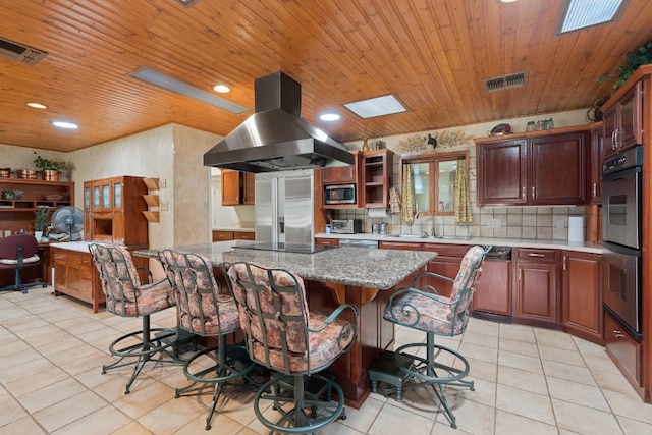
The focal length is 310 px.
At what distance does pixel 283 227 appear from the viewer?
16.5 feet

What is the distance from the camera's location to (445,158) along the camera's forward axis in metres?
4.39

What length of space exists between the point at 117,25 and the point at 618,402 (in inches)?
165

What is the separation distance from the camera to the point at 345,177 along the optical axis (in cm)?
479

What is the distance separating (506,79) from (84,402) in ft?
14.0

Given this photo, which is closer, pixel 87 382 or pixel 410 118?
pixel 87 382

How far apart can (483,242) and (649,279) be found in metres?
1.63

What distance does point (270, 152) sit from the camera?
94.2 inches

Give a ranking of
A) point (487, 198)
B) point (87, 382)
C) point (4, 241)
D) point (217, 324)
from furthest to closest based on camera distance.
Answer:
point (4, 241) → point (487, 198) → point (87, 382) → point (217, 324)

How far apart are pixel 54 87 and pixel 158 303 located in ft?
8.22

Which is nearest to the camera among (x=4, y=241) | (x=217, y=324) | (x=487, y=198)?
(x=217, y=324)

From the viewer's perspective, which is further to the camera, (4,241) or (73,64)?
(4,241)

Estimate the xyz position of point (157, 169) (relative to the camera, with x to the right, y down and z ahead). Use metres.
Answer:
(-2.48, -0.70, 4.59)

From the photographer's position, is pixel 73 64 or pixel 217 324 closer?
pixel 217 324

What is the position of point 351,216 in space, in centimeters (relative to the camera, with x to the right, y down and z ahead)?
(44, -2, 524)

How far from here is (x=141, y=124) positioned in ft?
14.7

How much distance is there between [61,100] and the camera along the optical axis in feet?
11.3

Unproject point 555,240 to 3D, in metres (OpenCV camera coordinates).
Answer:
(2.75, 0.28, 3.73)

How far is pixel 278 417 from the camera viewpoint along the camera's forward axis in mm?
1913

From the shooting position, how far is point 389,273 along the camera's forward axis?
5.82 feet

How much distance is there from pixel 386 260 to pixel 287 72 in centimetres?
186

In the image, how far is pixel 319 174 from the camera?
16.5 feet

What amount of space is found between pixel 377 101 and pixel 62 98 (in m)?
3.45
